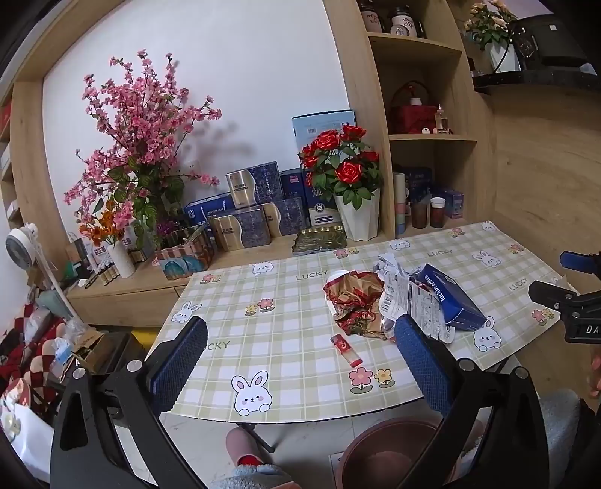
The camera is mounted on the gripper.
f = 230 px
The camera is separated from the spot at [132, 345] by 0.830 metres.
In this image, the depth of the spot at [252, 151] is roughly 1.007 metres.
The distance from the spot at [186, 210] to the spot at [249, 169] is 0.407 metres.
